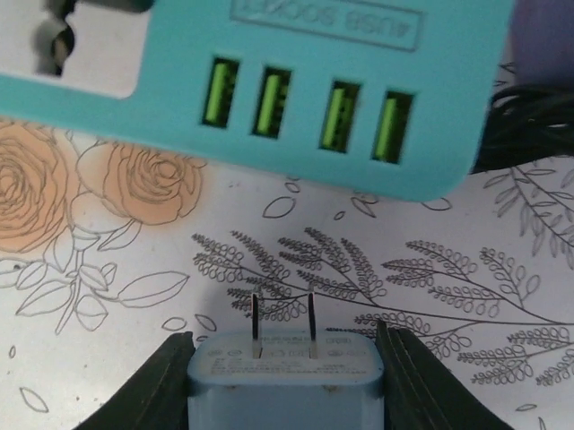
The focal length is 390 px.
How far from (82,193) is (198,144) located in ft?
0.17

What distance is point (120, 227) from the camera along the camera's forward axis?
0.10 meters

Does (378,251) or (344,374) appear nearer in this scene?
(344,374)

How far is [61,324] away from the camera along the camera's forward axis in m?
0.10

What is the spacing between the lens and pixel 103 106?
0.07 meters

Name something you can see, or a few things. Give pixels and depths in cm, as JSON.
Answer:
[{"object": "teal socket strip", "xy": [197, 72], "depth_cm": 6.8}, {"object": "light blue two-prong plug", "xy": [285, 385], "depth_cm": 7.4}]

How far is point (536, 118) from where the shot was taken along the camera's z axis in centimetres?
7.3

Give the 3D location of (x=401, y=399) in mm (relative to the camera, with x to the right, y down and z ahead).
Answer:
(19, 30, 62)

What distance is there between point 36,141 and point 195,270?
0.06 metres

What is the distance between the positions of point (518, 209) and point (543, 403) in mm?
51

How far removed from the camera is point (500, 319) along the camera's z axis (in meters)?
0.10

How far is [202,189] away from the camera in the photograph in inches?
3.94

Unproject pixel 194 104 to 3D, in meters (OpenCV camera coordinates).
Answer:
(-0.017, -0.020, 0.069)

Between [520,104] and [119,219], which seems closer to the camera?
[520,104]

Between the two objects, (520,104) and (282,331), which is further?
(282,331)

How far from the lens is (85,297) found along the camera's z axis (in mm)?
104

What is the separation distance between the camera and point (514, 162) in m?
0.08
